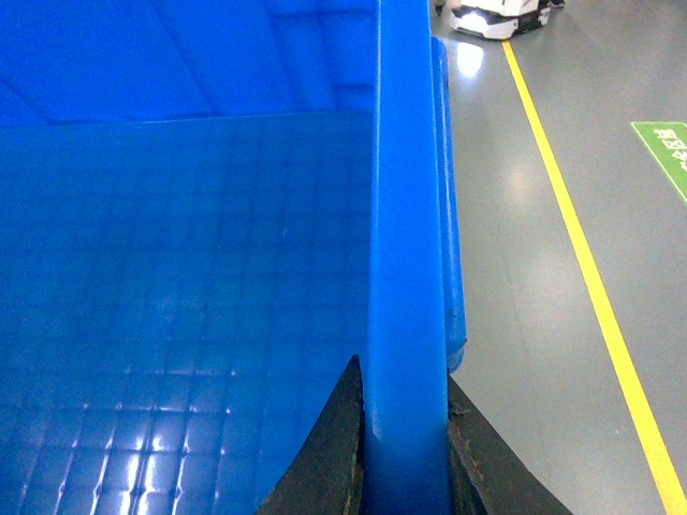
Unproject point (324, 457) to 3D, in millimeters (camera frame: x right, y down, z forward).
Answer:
(-4, 32, 72)

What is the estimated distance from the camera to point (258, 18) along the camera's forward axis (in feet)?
0.784

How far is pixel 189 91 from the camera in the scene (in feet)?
0.996

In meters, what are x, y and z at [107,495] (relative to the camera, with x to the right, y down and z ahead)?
(-0.132, 0.125, 0.234)

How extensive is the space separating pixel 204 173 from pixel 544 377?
121.2 cm

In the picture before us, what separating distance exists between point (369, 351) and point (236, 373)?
0.190 meters

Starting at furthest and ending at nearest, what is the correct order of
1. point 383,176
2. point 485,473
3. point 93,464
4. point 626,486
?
1. point 626,486
2. point 93,464
3. point 383,176
4. point 485,473

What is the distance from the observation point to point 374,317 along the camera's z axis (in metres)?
0.086

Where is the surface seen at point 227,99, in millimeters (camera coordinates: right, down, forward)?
(-89, -120, 310)

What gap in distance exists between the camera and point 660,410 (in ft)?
3.924

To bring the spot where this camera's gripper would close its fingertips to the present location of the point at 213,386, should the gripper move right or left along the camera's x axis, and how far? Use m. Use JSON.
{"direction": "left", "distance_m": 0.089}

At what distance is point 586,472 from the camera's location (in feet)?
3.679

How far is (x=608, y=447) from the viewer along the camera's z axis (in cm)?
114.6

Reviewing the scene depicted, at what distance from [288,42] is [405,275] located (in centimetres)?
22.0

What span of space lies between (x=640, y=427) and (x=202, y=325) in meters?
1.327

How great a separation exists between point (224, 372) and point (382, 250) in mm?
191

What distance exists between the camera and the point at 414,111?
0.353ft

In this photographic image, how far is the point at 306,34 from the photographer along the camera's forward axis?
0.248 metres

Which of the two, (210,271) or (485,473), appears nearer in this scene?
(485,473)

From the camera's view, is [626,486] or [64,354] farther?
[626,486]

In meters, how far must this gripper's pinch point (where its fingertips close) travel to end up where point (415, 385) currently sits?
0.023

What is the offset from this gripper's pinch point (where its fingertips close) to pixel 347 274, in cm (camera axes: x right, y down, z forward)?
(-1.2, -1.8, 16.7)

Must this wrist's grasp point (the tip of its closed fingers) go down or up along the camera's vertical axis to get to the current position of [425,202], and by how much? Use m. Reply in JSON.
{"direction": "up", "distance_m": 0.037}

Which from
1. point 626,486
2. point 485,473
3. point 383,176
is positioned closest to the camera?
point 485,473

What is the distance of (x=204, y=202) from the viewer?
30.0cm

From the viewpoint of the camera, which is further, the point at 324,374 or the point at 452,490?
the point at 324,374
